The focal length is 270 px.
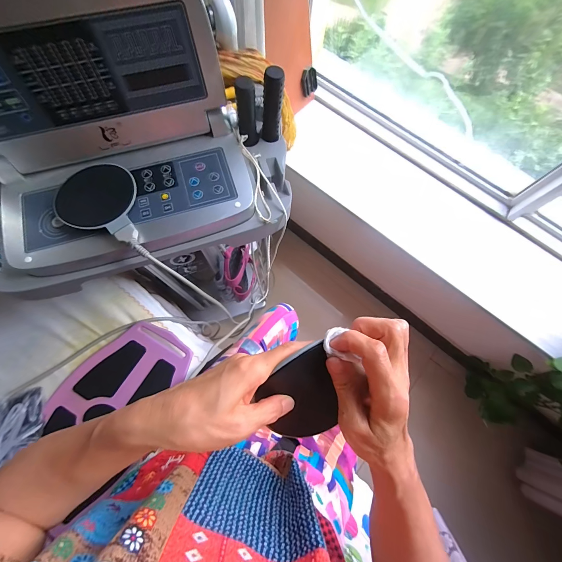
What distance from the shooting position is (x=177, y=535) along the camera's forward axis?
238 millimetres

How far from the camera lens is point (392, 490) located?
23.6cm

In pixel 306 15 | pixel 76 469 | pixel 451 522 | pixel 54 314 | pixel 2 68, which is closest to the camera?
pixel 76 469

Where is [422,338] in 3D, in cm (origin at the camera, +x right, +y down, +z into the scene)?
(55.2, 22.4, 106.1)

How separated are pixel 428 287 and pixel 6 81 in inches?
40.75

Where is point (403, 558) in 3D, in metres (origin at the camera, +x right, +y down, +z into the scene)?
(0.117, 0.266, 0.261)

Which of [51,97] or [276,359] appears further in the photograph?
[51,97]

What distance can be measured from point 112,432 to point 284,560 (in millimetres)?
209

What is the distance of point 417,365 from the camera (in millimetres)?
1067

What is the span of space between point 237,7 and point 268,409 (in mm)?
606

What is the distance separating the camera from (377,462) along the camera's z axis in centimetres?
22.7

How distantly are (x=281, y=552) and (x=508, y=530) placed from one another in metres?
1.154

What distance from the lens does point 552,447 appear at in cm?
93.6

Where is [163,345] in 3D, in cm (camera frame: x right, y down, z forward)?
(-24.7, 13.6, 57.2)

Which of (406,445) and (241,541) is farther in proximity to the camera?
(241,541)

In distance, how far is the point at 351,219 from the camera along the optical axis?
1.049 m

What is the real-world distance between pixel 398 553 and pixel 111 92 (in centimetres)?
62.1

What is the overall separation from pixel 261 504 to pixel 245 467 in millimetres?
43

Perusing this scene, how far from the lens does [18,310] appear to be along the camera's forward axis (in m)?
0.589

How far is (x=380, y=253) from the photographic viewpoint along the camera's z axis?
39.95 inches

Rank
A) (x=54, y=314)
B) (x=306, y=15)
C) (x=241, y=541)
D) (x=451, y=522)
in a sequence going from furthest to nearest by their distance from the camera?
(x=451, y=522), (x=306, y=15), (x=54, y=314), (x=241, y=541)

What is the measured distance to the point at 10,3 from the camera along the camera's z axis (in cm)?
29.1

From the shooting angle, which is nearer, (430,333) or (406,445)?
(406,445)
